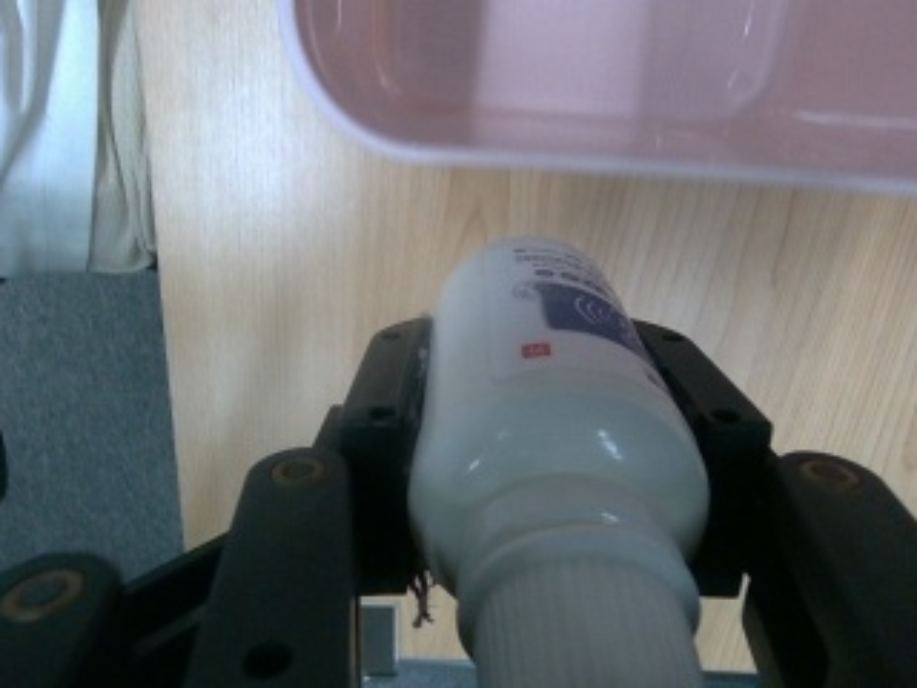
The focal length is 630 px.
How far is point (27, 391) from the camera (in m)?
0.898
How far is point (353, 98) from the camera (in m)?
0.228
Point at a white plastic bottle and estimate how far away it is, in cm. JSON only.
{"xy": [560, 485], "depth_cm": 6.3}
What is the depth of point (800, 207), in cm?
25.0
